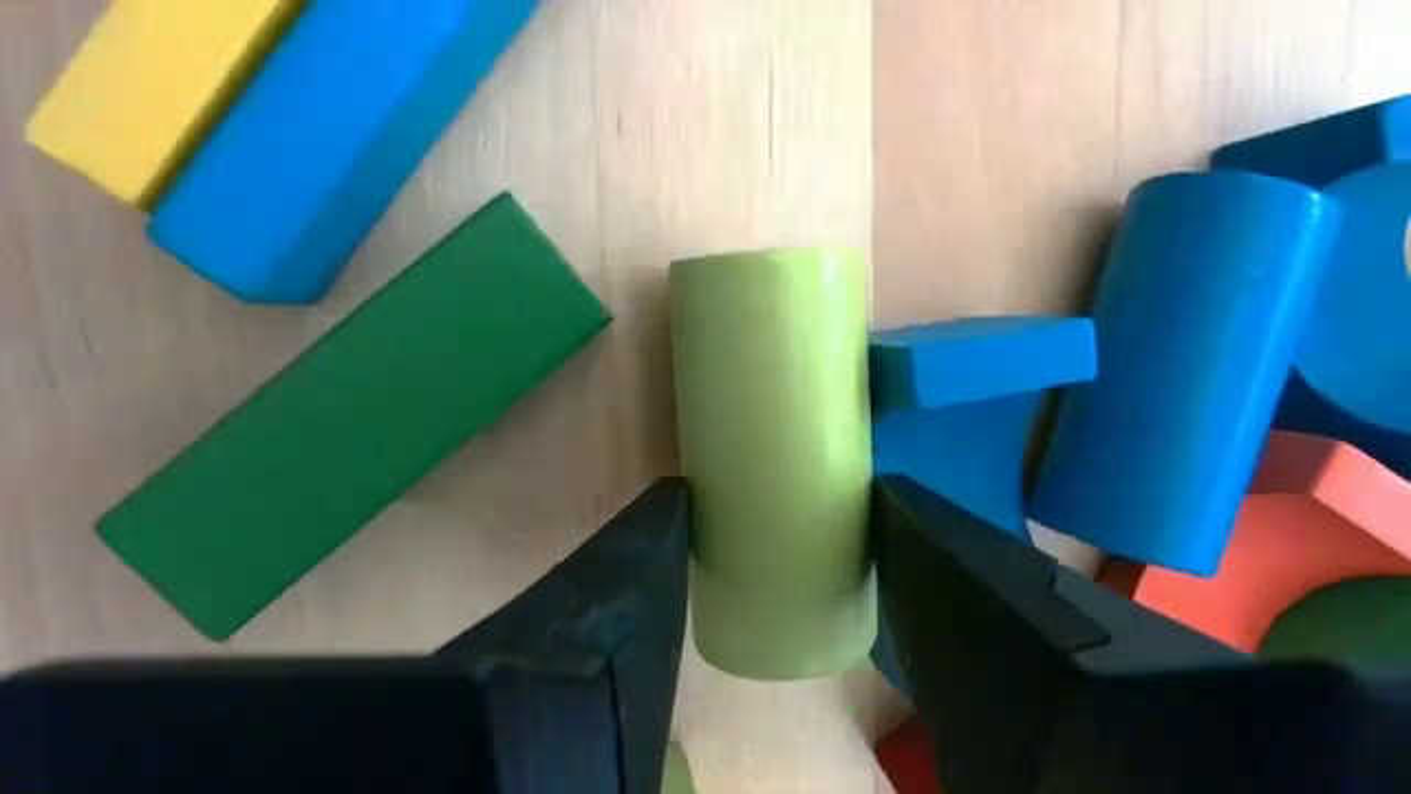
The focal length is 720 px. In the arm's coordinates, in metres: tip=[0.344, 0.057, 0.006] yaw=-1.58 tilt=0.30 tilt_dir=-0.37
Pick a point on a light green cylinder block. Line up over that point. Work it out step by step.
Light green cylinder block: at (770, 451)
Where the gripper would land: (772, 516)
Gap right in the picture ≈ -0.003 m
Gap up in the picture ≈ 0.013 m
Picture right, in the arm's axes = (cos(yaw), sin(yaw)) = (cos(-1.58), sin(-1.58)) = (-0.009, -1.000)
Picture up, in the arm's axes = (-sin(yaw), cos(yaw)) = (1.000, -0.009)
Move = gap right × picture right + gap up × picture up = -0.003 × (-0.009, -1.000) + 0.013 × (1.000, -0.009) = (0.013, 0.003) m
New position = tip + move = (0.344, 0.057) + (0.013, 0.003) = (0.357, 0.060) m
Distance to move = √(0.013² + 0.003²) = 0.013 m
Lined up before moving (within 0.02 m)? 0.013 < 0.02, so yes
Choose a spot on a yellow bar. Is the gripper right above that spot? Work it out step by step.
Yellow bar: at (153, 82)
Where the gripper would land: (772, 516)
Gap right in the picture ≈ -0.075 m
Gap up in the picture ≈ 0.055 m
Picture right, in the arm's axes = (cos(yaw), sin(yaw)) = (cos(-1.58), sin(-1.58)) = (-0.009, -1.000)
Picture up, in the arm's axes = (-sin(yaw), cos(yaw)) = (1.000, -0.009)
Move = gap right × picture right + gap up × picture up = -0.075 × (-0.009, -1.000) + 0.055 × (1.000, -0.009) = (0.056, 0.075) m
New position = tip + move = (0.344, 0.057) + (0.056, 0.075) = (0.400, 0.132) m
Distance to move = √(0.056² + 0.075²) = 0.094 m
Lined up (within 0.02 m)? 0.094 ≥ 0.02, so no
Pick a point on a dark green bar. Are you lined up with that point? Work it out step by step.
Dark green bar: at (353, 415)
Where the gripper would land: (772, 516)
Gap right in the picture ≈ -0.059 m
Gap up in the picture ≈ 0.016 m
Picture right, in the arm's axes = (cos(yaw), sin(yaw)) = (cos(-1.58), sin(-1.58)) = (-0.009, -1.000)
Picture up, in the arm's axes = (-sin(yaw), cos(yaw)) = (1.000, -0.009)
Move = gap right × picture right + gap up × picture up = -0.059 × (-0.009, -1.000) + 0.016 × (1.000, -0.009) = (0.017, 0.059) m
New position = tip + move = (0.344, 0.057) + (0.017, 0.059) = (0.361, 0.116) m
Distance to move = √(0.017² + 0.059²) = 0.061 m
Lined up (within 0.02 m)? 0.061 ≥ 0.02, so no
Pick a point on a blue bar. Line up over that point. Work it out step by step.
Blue bar: at (331, 135)
Where the gripper would land: (772, 516)
Gap right in the picture ≈ -0.057 m
Gap up in the picture ≈ 0.051 m
Picture right, in the arm's axes = (cos(yaw), sin(yaw)) = (cos(-1.58), sin(-1.58)) = (-0.009, -1.000)
Picture up, in the arm's axes = (-sin(yaw), cos(yaw)) = (1.000, -0.009)
Move = gap right × picture right + gap up × picture up = -0.057 × (-0.009, -1.000) + 0.051 × (1.000, -0.009) = (0.052, 0.057) m
New position = tip + move = (0.344, 0.057) + (0.052, 0.057) = (0.396, 0.114) m
Distance to move = √(0.052² + 0.057²) = 0.077 m
Lined up before moving (within 0.02 m)? 0.077 ≥ 0.02, so no
